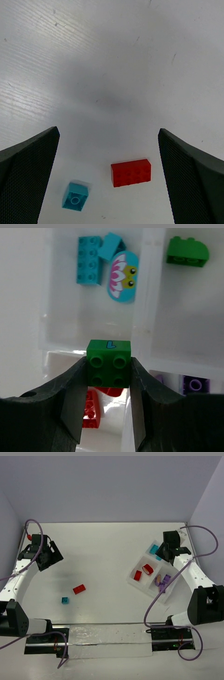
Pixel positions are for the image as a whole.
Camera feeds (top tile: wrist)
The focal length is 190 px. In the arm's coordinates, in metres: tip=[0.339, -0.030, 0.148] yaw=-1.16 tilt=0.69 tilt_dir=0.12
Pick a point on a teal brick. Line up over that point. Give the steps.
Teal brick: at (75, 196)
Going straight down, the gripper lands at: (90, 98)
Error right in the picture ≈ -0.026 m
Error up in the picture ≈ -0.148 m
Picture right, in the arm's axes = (cos(yaw), sin(yaw)) = (cos(-1.16), sin(-1.16)) = (0.399, -0.917)
Picture up, in the arm's axes = (-sin(yaw), cos(yaw)) = (0.917, 0.399)
Move = error right × picture right + error up × picture up = -0.026 × (0.399, -0.917) + (-0.148) × (0.917, 0.399) = (-0.146, -0.035) m
Target = tip + move = (0.339, -0.030) + (-0.146, -0.035) = (0.193, -0.065) m
Length of the move = √((-0.146)² + (-0.035)²) = 0.150 m
Lined up already (within 0.02 m)? 0.150 ≥ 0.02, so no
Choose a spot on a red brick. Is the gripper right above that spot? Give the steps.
Red brick: at (130, 172)
Going straight down, the gripper lands at: (90, 98)
Error right in the picture ≈ 0.060 m
Error up in the picture ≈ -0.119 m
Picture right, in the arm's axes = (cos(yaw), sin(yaw)) = (cos(-1.16), sin(-1.16)) = (0.399, -0.917)
Picture up, in the arm's axes = (-sin(yaw), cos(yaw)) = (0.917, 0.399)
Move = error right × picture right + error up × picture up = 0.060 × (0.399, -0.917) + (-0.119) × (0.917, 0.399) = (-0.085, -0.103) m
Target = tip + move = (0.339, -0.030) + (-0.085, -0.103) = (0.254, -0.133) m
Length of the move = √((-0.085)² + (-0.103)²) = 0.134 m
Lined up (within 0.02 m)? 0.134 ≥ 0.02, so no
